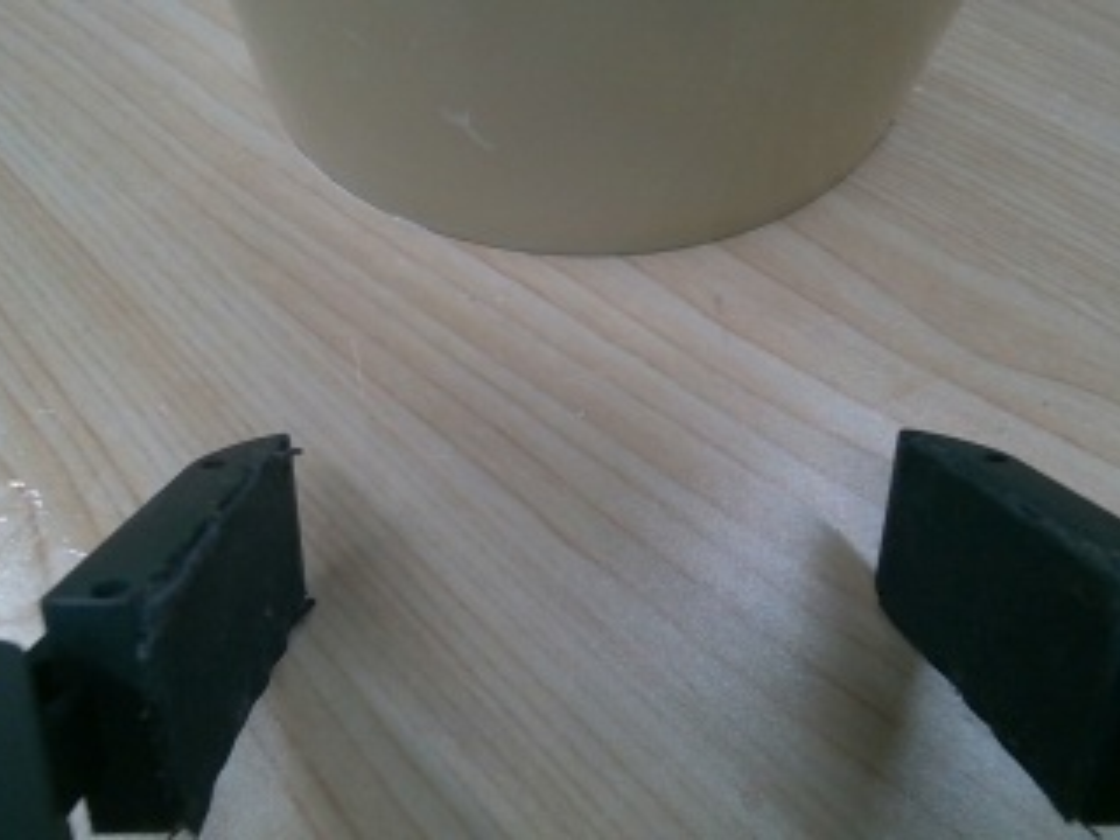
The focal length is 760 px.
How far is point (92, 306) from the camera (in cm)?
12.6
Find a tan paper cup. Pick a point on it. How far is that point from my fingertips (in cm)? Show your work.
Where the fingertips would meet: at (584, 464), depth ≈ 11.2 cm
Tan paper cup: at (568, 127), depth ≈ 10.6 cm
Ahead = object depth - fingertip depth = 10.6 - 11.2 = -0.6 cm
Right of the fingertips ≈ -0.3 cm
Down from the fingertips ≈ -4.7 cm
Distance = sqrt(ahead^2 + right^2 + down^2) = sqrt((-0.6)^2 + (-0.3)^2 + (-4.7)^2) = 4.7 cm
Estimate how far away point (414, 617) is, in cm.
10.1
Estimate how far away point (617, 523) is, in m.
0.107
